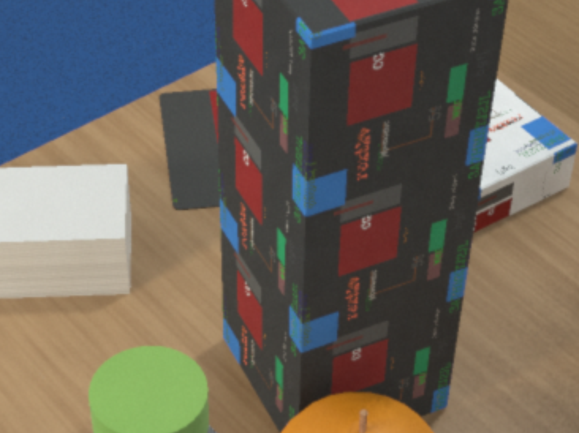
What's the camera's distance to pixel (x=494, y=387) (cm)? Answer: 57.5 centimetres.
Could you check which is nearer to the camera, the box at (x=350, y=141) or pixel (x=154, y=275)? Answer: The box at (x=350, y=141).
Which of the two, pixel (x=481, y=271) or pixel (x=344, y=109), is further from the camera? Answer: Pixel (x=481, y=271).
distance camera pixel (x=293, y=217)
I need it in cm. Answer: 46.6 centimetres.
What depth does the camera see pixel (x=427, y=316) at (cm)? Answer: 52.0 centimetres.
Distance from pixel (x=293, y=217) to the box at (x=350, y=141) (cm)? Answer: 3.8 centimetres.
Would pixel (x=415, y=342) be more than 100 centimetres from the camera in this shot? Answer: No.
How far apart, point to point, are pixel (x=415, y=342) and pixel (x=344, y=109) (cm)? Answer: 12.8 centimetres.
